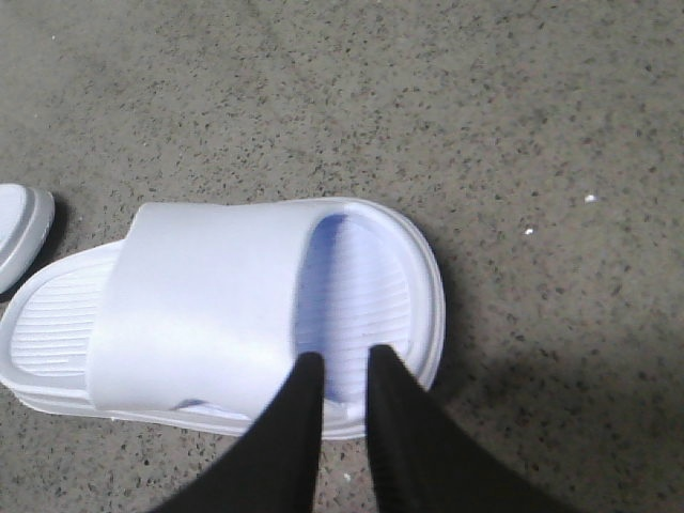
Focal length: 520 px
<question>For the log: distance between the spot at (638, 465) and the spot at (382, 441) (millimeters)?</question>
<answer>Roughly 103 millimeters in a straight line.</answer>
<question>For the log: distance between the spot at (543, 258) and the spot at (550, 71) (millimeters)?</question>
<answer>Roughly 89 millimeters in a straight line.</answer>
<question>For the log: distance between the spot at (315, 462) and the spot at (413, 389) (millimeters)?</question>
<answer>Roughly 21 millimeters in a straight line.</answer>
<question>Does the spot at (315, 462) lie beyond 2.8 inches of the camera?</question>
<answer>Yep</answer>
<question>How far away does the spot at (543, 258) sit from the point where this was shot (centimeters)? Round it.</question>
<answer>That's 19 centimeters.</answer>
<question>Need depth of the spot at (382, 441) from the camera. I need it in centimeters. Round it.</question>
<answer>Its depth is about 9 centimeters.</answer>
